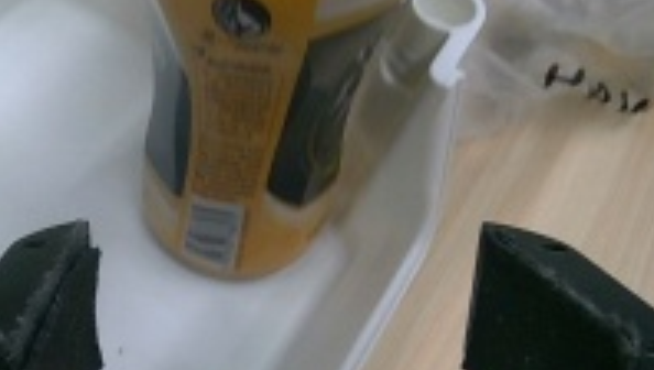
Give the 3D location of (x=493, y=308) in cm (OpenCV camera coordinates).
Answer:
(2.2, 1.7, 9.9)

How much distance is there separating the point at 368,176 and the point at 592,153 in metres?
0.106

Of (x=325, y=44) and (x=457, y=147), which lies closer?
(x=325, y=44)

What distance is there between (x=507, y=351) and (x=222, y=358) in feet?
0.434

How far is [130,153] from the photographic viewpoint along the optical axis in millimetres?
243

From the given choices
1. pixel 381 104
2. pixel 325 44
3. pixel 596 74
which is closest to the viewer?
pixel 325 44

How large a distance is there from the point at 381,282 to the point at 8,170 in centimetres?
12.9

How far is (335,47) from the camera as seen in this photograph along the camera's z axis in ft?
0.473

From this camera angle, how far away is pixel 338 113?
177mm

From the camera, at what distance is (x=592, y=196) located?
27.3 centimetres

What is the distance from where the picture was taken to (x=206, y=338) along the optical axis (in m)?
0.214

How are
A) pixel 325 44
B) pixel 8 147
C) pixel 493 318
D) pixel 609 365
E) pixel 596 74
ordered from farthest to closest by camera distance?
1. pixel 596 74
2. pixel 8 147
3. pixel 325 44
4. pixel 493 318
5. pixel 609 365

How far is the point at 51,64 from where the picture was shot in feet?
0.843

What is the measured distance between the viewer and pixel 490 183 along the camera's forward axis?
268 mm

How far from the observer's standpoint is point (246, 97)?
156 millimetres

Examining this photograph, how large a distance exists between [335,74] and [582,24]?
0.110 metres

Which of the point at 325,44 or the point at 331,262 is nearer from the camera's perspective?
the point at 325,44

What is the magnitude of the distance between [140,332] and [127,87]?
3.71 inches

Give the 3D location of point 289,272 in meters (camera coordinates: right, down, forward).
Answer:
(-0.013, 0.028, 0.231)

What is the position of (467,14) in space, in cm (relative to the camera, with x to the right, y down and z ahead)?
(3.5, -4.4, 19.7)

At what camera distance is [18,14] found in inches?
10.51

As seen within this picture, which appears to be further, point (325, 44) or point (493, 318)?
point (325, 44)
